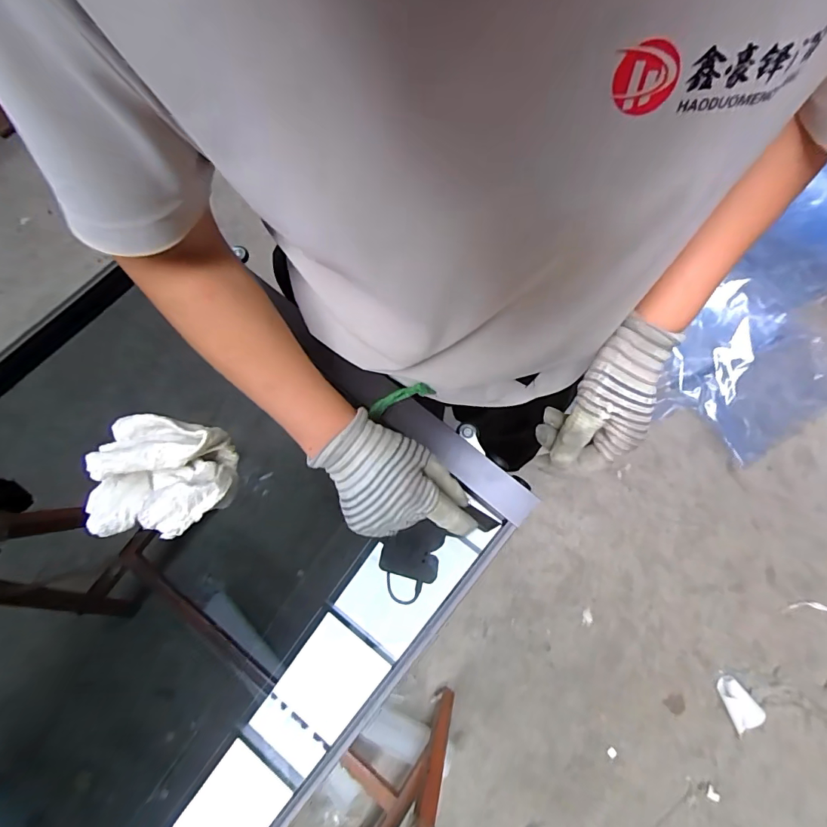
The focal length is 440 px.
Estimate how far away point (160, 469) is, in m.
0.369
